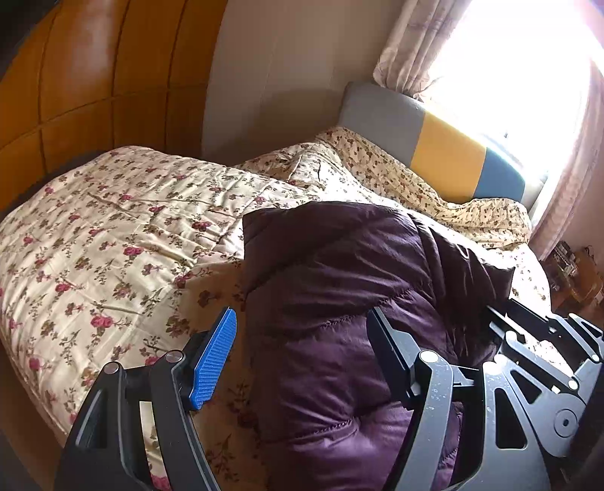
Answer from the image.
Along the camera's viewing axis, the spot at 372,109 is 34.7 inches out.
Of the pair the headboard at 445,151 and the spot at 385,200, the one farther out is the headboard at 445,151.
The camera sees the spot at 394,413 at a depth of 4.2 inches.
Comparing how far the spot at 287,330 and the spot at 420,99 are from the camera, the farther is the spot at 420,99.
